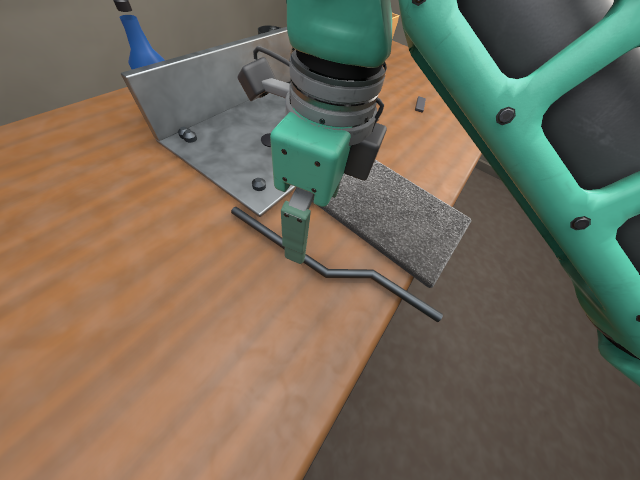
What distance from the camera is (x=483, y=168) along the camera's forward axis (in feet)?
5.941

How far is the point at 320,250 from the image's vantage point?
399mm

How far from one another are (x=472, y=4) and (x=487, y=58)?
2.2 centimetres

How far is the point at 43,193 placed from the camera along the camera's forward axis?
0.389 meters

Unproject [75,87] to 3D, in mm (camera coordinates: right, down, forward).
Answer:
(-1251, -780, 1178)

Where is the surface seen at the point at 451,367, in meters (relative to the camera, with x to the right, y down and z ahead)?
(0.585, 0.567, 1.023)

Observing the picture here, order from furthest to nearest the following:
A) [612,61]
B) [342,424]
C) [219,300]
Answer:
1. [342,424]
2. [219,300]
3. [612,61]

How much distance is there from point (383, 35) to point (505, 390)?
140.1cm

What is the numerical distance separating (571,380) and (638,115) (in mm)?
1592

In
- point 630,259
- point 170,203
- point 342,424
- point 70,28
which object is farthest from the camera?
point 70,28

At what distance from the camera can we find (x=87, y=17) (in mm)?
1081

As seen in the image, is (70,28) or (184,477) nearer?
(184,477)

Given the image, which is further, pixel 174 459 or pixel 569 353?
pixel 569 353

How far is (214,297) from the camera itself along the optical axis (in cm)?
33.5

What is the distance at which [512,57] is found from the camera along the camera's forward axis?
85 millimetres

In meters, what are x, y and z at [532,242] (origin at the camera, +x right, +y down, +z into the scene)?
(1.373, 0.016, 1.487)

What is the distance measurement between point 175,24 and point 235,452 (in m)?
2.014

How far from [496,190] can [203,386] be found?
2.125 meters

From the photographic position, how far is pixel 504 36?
3.29 inches

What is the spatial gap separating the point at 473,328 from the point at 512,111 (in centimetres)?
134.1

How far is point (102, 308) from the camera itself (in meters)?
0.309

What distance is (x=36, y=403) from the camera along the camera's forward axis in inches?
9.91
